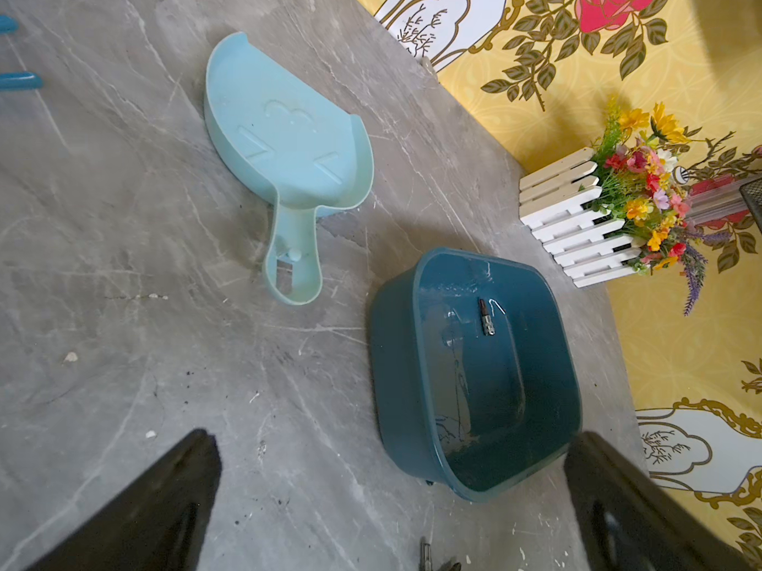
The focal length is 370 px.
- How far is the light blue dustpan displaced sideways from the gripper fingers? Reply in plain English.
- It comes to 8 centimetres left.
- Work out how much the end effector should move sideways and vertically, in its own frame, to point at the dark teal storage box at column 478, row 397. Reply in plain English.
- You'd move 9 centimetres right and 21 centimetres down.
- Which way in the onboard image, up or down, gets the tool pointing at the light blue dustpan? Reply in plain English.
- It's up.
